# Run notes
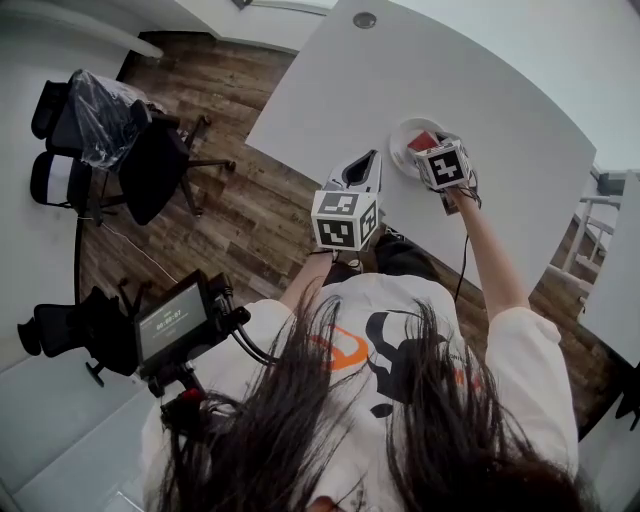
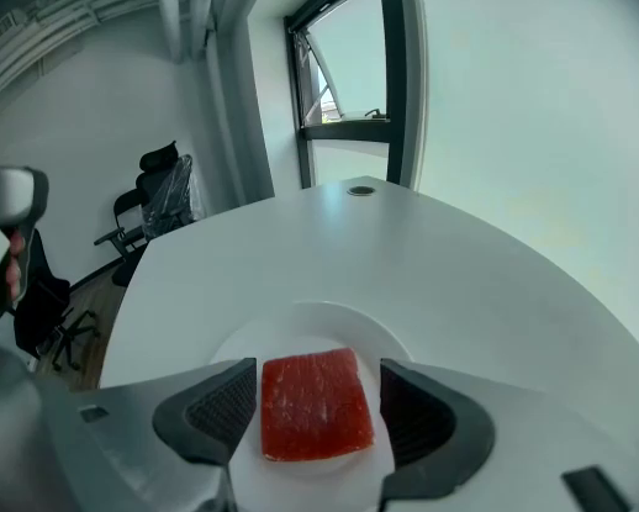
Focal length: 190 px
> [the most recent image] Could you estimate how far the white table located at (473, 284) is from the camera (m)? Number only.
0.164
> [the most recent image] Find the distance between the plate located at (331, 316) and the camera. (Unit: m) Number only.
0.143
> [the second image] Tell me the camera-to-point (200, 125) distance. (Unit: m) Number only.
1.564
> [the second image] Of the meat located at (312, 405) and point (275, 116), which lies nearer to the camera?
meat located at (312, 405)
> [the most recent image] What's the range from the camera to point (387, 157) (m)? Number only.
0.756
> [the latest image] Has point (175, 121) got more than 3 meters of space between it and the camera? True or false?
false
